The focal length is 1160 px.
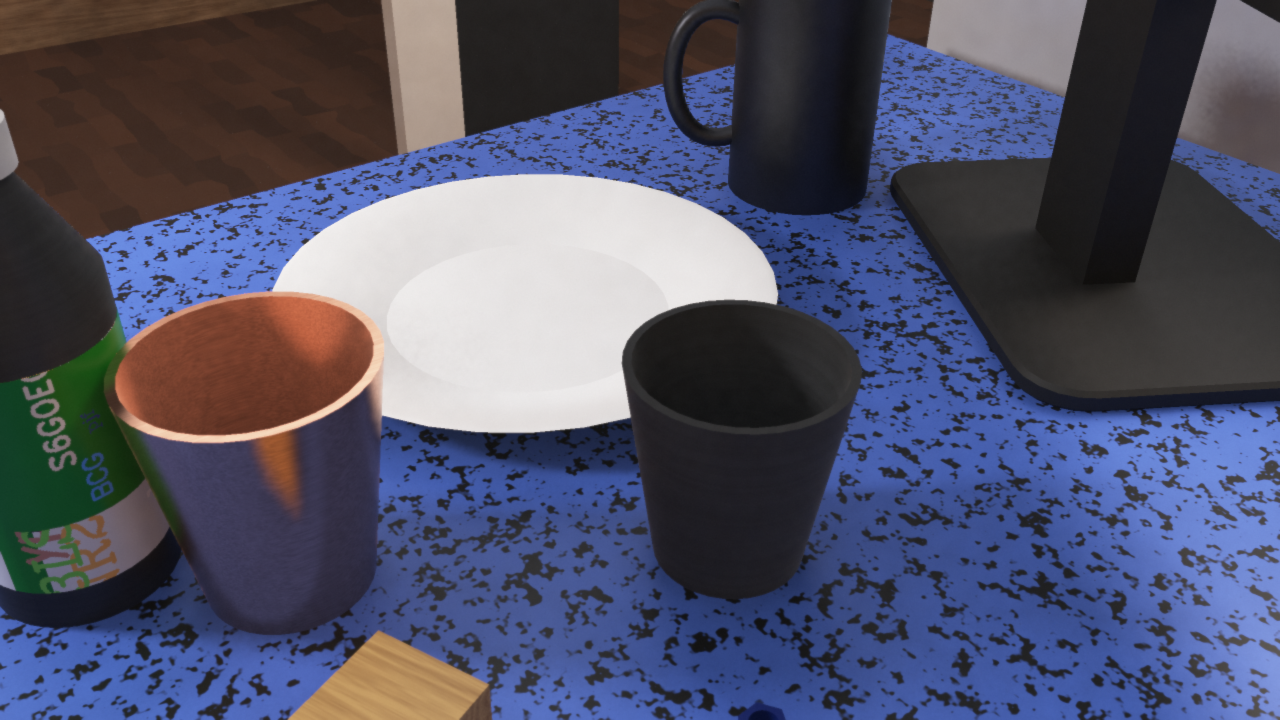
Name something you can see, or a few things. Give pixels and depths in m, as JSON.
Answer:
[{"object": "plate", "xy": [522, 292], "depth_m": 0.526}, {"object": "mug", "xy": [792, 98], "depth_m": 0.569}]

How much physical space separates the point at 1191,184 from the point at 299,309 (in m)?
0.477

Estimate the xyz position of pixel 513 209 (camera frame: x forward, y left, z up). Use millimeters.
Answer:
(577, 63, 75)

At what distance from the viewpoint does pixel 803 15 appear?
21.47 inches

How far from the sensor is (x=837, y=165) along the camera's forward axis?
590 mm

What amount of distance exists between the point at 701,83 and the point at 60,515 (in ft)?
1.700

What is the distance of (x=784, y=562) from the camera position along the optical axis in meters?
0.371

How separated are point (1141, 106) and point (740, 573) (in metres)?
0.270

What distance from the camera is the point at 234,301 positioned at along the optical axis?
0.363 metres

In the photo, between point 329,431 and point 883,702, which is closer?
point 329,431

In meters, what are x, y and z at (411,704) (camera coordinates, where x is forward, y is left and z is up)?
(0.293, 0.058, -0.087)

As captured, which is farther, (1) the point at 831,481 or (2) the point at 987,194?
(2) the point at 987,194

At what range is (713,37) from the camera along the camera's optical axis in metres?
2.935

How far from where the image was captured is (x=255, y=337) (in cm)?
37.0

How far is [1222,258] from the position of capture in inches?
21.60

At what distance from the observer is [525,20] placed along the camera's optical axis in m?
2.315

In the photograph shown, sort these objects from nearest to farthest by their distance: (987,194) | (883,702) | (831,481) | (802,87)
(883,702), (831,481), (802,87), (987,194)

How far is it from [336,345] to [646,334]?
9.8cm
